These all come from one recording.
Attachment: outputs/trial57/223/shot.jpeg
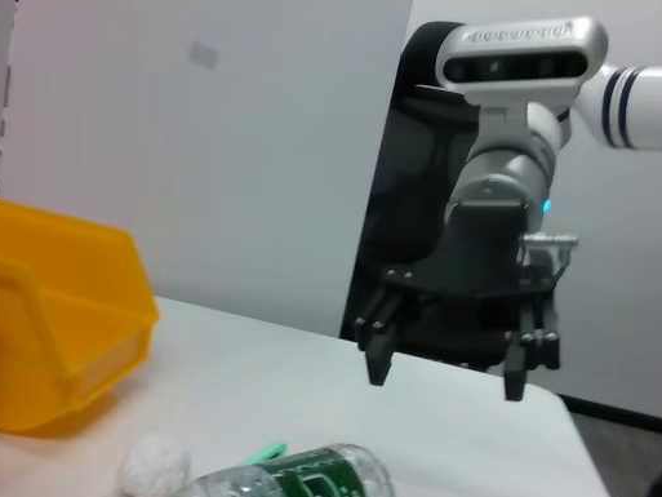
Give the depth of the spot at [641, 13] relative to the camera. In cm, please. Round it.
around 253 cm
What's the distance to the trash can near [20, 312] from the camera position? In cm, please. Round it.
around 47 cm
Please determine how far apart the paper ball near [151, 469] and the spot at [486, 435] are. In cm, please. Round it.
around 32 cm
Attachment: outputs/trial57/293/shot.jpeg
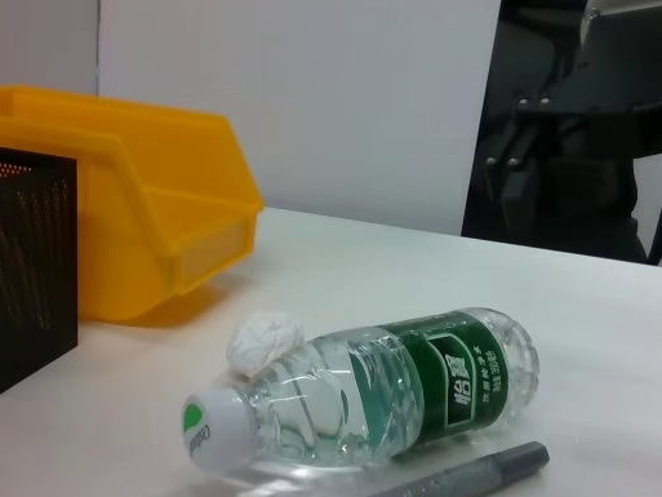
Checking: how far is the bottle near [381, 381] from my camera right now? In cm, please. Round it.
around 34 cm
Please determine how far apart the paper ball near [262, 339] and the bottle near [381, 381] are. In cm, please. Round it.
around 10 cm
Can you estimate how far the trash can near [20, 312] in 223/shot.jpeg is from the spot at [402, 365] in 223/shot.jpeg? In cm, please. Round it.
around 41 cm
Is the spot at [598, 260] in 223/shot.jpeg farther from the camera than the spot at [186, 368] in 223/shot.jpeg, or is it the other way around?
the spot at [598, 260] in 223/shot.jpeg
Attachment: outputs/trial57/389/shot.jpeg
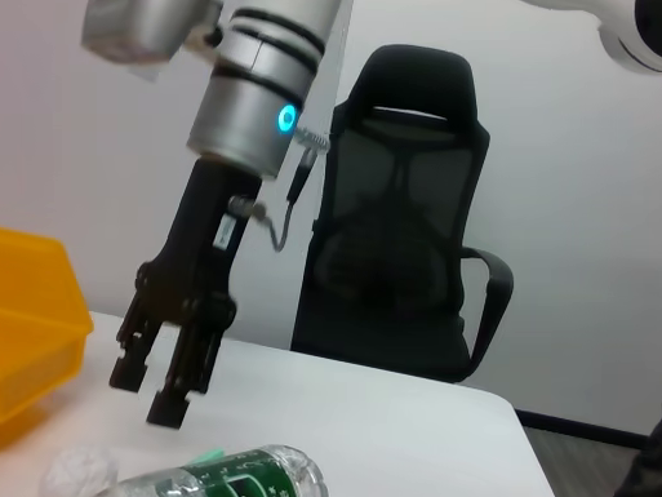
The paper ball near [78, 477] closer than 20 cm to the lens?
no
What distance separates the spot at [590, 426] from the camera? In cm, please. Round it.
around 287 cm
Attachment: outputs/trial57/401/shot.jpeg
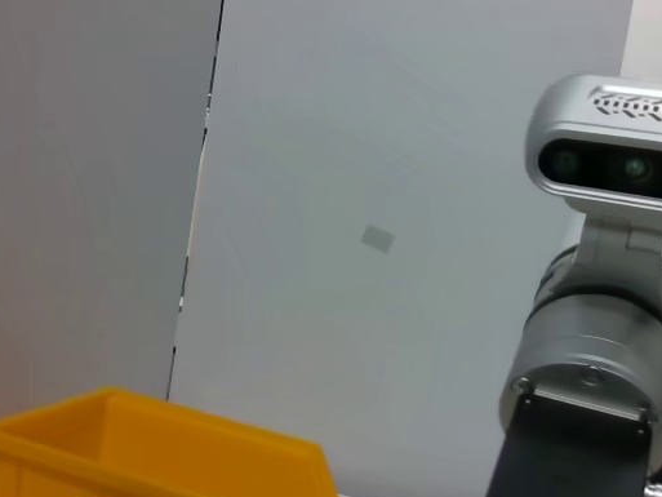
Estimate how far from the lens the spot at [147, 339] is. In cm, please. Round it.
around 78 cm
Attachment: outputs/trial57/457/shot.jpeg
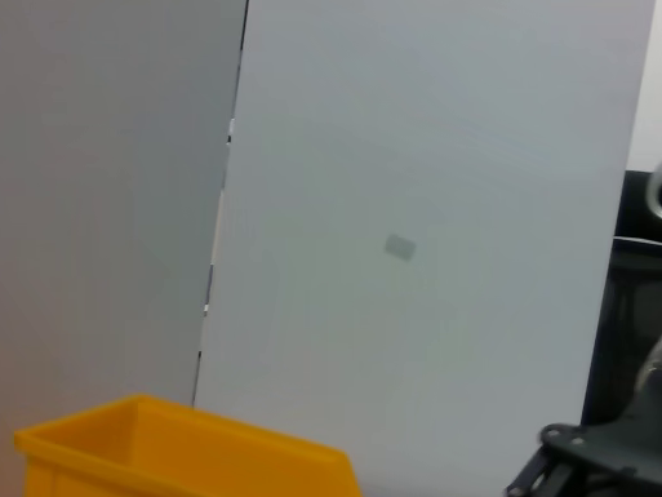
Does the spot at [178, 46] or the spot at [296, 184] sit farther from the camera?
the spot at [296, 184]
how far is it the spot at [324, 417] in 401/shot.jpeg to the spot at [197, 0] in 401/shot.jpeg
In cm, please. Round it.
around 44 cm
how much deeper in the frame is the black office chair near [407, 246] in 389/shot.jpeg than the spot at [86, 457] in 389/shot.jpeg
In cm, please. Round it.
around 188 cm
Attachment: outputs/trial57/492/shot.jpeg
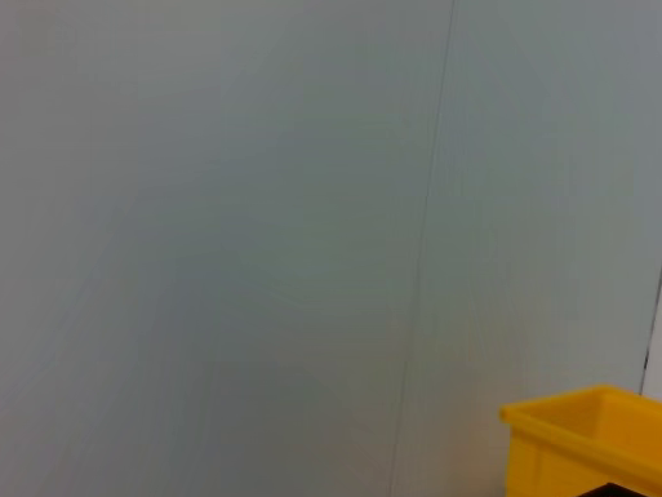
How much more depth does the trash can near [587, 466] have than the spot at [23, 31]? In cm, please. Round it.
around 17 cm
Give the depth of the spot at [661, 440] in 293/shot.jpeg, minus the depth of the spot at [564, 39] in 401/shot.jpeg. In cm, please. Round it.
-35 cm
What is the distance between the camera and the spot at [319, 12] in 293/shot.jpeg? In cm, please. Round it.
around 78 cm
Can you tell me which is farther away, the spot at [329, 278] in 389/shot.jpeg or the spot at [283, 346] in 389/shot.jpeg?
the spot at [329, 278] in 389/shot.jpeg
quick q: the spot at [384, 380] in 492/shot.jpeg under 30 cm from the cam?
no
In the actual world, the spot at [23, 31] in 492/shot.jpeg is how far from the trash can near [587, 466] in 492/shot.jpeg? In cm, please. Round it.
around 42 cm
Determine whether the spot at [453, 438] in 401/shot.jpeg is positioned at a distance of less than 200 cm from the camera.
yes
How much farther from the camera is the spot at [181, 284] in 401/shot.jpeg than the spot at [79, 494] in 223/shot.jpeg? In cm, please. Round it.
37 cm
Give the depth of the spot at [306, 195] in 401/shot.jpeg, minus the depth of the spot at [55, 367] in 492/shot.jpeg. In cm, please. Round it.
42 cm
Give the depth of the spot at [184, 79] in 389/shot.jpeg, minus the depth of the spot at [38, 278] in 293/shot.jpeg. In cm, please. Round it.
41 cm
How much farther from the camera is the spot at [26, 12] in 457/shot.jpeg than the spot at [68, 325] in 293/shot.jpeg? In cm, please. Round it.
8 cm
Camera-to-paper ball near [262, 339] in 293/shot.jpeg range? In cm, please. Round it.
around 42 cm
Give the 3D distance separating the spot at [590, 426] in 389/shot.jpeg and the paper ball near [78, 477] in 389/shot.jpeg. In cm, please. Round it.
around 271 cm
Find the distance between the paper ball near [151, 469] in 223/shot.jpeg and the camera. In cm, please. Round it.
around 45 cm
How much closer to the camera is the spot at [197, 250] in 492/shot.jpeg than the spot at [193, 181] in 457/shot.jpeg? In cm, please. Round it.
34 cm
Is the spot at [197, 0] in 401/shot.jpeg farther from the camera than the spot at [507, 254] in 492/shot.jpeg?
yes
